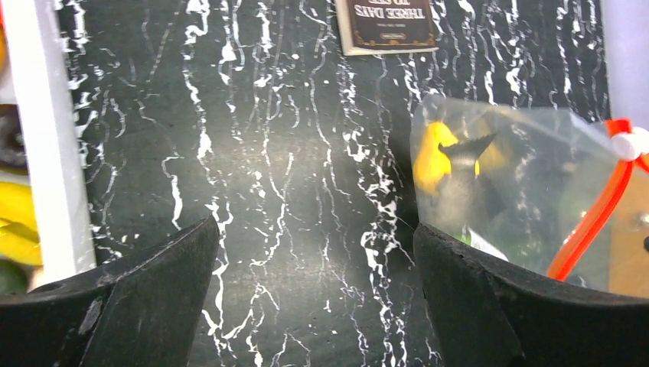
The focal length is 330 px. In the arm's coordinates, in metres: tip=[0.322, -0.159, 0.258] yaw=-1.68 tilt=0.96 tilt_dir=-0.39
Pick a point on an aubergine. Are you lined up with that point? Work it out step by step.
Aubergine: at (17, 154)
Going straight down, the gripper lands at: (241, 209)
Gap right in the picture ≈ -0.186 m
Gap up in the picture ≈ 0.049 m
Picture right, in the arm's axes = (cos(yaw), sin(yaw)) = (cos(-1.68), sin(-1.68)) = (-0.109, -0.994)
Picture up, in the arm's axes = (-sin(yaw), cos(yaw)) = (0.994, -0.109)
Move = gap right · picture right + gap up · picture up = -0.186 · (-0.109, -0.994) + 0.049 · (0.994, -0.109) = (0.069, 0.180) m
Target = tip + move = (0.322, -0.159) + (0.069, 0.180) = (0.391, 0.021) m
Distance to move = √(0.069² + 0.180²) = 0.193 m
Lined up (within 0.02 m)? 0.193 ≥ 0.02, so no
